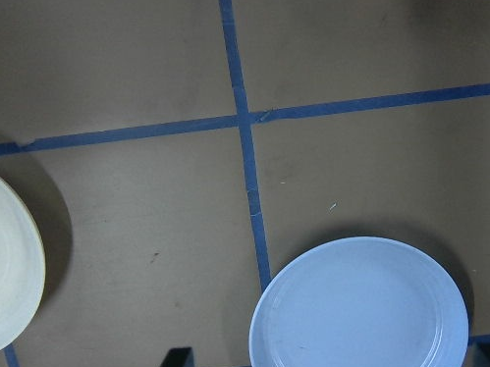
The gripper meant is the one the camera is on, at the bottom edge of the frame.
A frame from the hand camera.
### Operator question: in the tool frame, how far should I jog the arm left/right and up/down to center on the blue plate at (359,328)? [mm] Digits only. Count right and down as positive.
[+47, +98]

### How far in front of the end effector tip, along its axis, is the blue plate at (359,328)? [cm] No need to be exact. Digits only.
27

